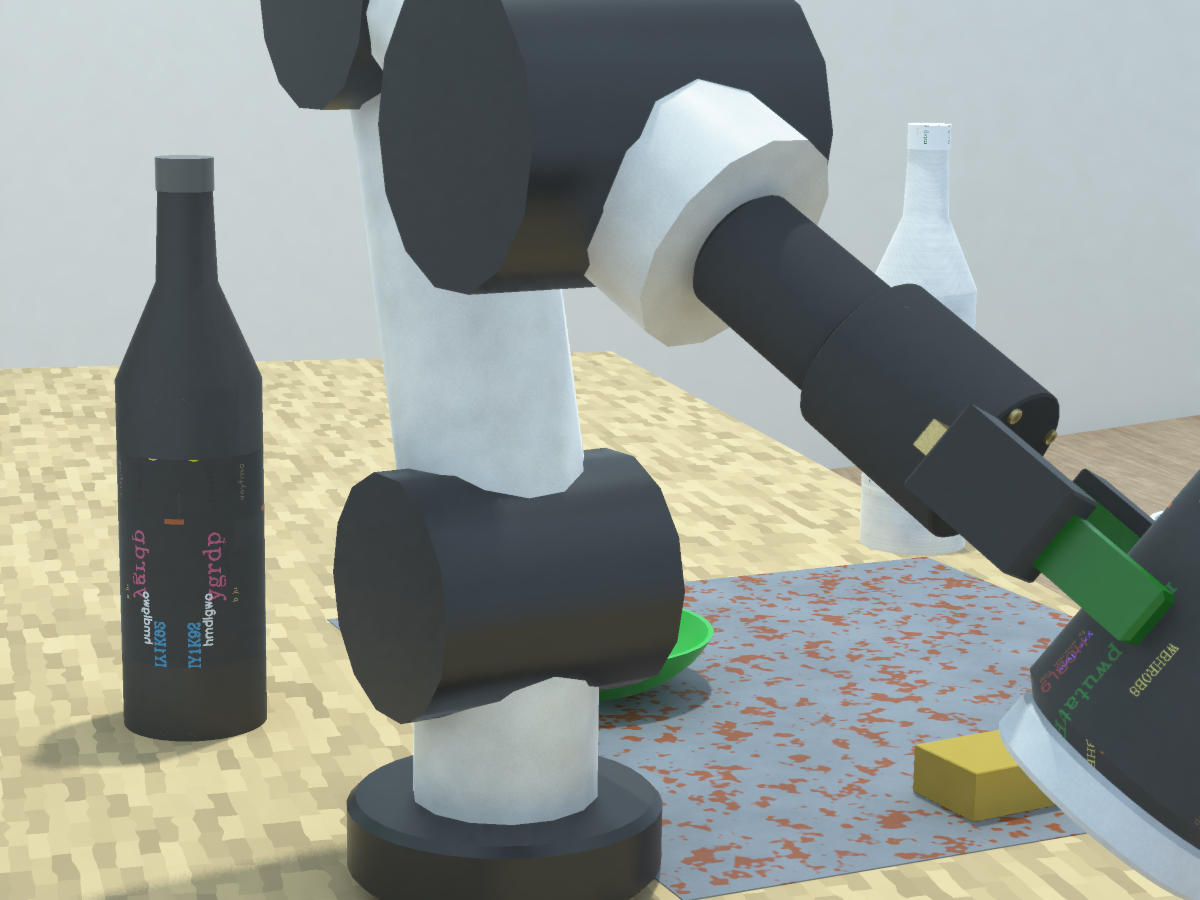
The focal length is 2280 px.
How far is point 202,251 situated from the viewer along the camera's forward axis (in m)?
1.17

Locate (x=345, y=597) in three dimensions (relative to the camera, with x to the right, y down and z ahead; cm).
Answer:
(-11.2, 6.5, 100.5)

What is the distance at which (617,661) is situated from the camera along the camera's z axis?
0.98 metres

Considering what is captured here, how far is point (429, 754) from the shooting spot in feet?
3.24

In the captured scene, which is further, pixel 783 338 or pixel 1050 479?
pixel 783 338

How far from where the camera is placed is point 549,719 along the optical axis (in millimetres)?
974

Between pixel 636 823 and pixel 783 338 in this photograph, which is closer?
pixel 783 338

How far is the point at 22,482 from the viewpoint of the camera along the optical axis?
181.0 cm

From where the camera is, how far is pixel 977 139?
5.63 metres

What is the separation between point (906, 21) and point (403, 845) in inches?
184.42

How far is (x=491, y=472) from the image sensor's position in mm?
960

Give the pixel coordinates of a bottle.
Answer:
(190, 488)

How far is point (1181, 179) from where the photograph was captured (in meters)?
6.11

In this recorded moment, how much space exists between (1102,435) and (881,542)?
4517 millimetres

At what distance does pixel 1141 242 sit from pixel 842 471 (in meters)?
1.19

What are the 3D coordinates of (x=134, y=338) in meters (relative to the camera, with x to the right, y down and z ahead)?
(-0.240, -0.057, 1.175)

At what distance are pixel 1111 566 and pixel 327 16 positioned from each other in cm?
48.6

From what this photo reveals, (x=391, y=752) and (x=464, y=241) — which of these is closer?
(x=464, y=241)
